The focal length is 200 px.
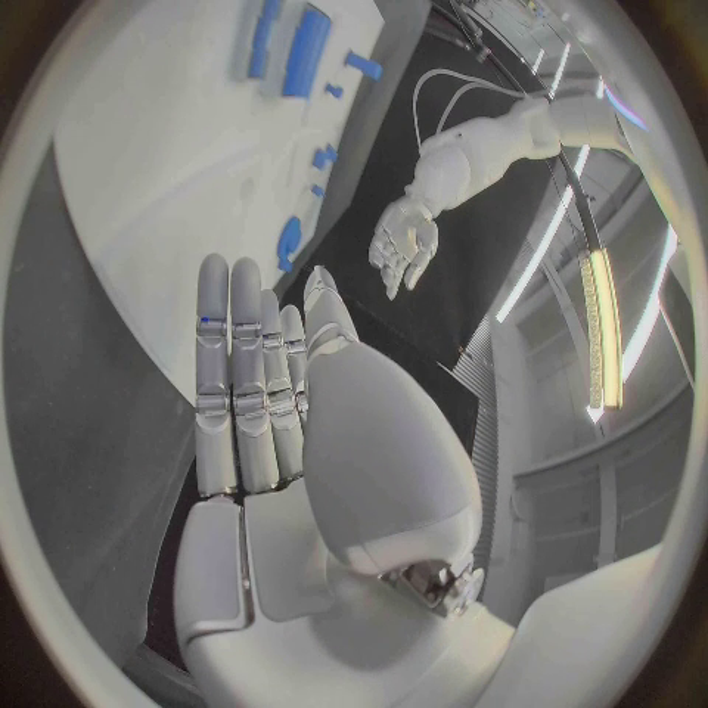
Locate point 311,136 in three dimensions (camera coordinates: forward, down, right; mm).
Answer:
(203, -233, -47)

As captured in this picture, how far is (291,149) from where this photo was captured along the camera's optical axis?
7.13 inches

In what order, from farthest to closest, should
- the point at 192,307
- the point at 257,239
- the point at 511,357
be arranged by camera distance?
the point at 511,357
the point at 257,239
the point at 192,307

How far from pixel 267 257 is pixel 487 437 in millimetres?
1817

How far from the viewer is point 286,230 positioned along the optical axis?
27.8 cm

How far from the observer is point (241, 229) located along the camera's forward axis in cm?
17.7

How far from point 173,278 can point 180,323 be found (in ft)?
0.144

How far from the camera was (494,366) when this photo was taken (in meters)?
1.674

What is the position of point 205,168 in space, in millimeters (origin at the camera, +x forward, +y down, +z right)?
(92, -101, -97)

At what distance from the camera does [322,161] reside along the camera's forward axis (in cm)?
24.9

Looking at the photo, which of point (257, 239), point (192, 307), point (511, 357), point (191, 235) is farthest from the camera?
point (511, 357)

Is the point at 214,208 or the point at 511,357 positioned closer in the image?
the point at 214,208

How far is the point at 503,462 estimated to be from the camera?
1333 mm

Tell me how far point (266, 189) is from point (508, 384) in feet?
7.825

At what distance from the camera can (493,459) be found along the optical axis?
1310 mm

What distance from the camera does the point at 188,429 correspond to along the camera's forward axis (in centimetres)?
22.2

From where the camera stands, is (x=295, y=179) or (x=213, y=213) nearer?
(x=213, y=213)

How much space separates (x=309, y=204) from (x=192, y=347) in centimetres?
30.0

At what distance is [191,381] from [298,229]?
0.252 meters

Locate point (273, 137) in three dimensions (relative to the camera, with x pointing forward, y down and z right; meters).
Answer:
(0.140, -0.166, -0.071)

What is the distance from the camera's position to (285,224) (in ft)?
0.943

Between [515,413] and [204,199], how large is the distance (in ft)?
8.055

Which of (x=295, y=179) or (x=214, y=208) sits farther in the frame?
(x=295, y=179)
